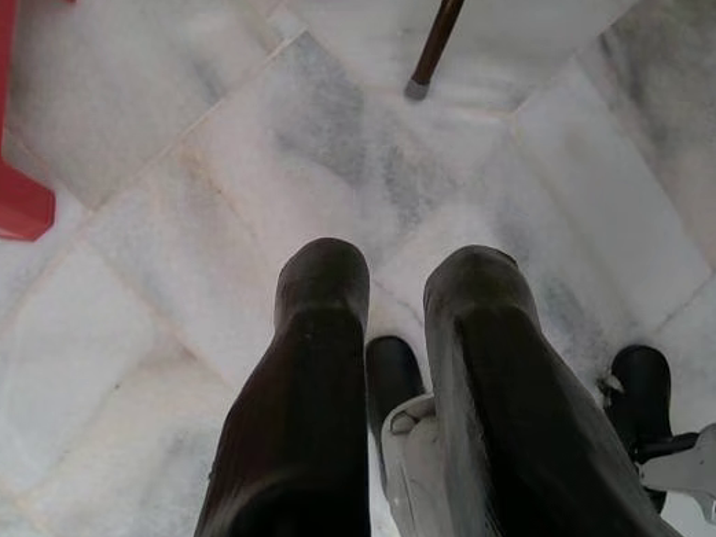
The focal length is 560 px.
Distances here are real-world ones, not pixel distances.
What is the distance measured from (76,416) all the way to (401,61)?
561 mm

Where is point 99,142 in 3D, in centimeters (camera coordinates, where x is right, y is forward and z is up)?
(-30.3, 64.6, 14.8)

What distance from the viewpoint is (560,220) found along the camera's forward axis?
67.3cm

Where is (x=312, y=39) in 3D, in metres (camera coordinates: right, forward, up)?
(-0.055, 0.667, 0.277)

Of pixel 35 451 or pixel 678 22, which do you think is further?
pixel 678 22

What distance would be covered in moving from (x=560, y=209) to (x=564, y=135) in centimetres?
9.3

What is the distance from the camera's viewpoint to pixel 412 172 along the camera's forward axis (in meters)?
0.665

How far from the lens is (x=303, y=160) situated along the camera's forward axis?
65.8 cm

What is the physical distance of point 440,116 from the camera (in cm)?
67.1

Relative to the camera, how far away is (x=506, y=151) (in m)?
0.674

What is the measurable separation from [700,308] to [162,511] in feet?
2.214

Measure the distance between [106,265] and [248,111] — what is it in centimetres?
24.3

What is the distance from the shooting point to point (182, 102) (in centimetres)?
65.4

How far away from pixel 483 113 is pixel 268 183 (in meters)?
0.273

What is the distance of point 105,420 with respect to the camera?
62.8 cm

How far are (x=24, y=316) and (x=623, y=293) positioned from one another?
702 millimetres

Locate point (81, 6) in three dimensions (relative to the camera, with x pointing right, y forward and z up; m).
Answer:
(-0.330, 0.654, 0.314)

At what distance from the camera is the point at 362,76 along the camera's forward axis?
668 mm

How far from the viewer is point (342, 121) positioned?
0.663 m
